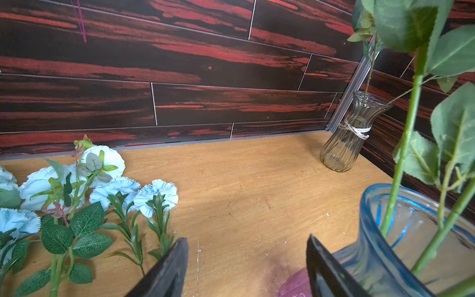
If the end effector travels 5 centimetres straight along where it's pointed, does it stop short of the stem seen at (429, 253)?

No

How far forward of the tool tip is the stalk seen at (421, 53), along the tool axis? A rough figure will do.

8 centimetres

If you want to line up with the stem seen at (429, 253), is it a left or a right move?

Right

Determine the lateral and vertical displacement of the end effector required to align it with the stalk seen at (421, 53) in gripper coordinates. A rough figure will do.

13 centimetres right; 9 centimetres up

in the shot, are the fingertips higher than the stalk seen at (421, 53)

No

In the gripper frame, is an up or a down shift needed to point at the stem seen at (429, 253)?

Down

